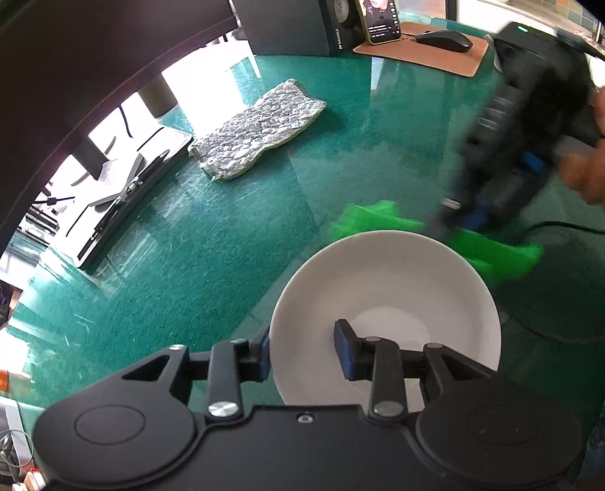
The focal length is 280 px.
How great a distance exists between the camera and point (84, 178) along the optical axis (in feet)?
1.628

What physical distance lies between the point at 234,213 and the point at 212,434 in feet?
0.709

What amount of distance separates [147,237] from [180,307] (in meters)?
0.101

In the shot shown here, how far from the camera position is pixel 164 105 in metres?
0.498

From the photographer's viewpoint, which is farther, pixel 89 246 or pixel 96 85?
pixel 89 246

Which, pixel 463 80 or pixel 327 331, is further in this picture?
pixel 463 80

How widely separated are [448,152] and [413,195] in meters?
0.071

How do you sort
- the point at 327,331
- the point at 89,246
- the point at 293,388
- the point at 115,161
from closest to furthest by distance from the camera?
1. the point at 293,388
2. the point at 327,331
3. the point at 89,246
4. the point at 115,161

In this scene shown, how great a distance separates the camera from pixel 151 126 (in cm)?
36.6

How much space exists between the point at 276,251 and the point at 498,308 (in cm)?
17.1

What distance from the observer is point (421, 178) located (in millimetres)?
223

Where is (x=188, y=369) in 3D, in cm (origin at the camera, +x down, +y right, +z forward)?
(3.7, -4.0, 8.5)

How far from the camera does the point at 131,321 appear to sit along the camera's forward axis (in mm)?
216

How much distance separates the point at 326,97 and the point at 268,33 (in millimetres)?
238

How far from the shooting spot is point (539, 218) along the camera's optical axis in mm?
181

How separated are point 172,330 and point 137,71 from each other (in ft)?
0.960

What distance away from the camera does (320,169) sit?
0.250 meters

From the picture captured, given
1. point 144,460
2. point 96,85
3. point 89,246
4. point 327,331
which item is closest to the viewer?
point 144,460

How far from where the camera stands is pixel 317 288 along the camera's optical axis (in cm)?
13.8

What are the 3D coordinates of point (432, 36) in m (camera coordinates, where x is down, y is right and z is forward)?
(-0.388, 0.216, 0.335)

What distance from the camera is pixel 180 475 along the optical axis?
0.038 metres

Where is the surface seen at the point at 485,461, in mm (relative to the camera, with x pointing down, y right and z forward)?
(40, 35, 37)

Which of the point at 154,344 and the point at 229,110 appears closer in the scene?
the point at 154,344
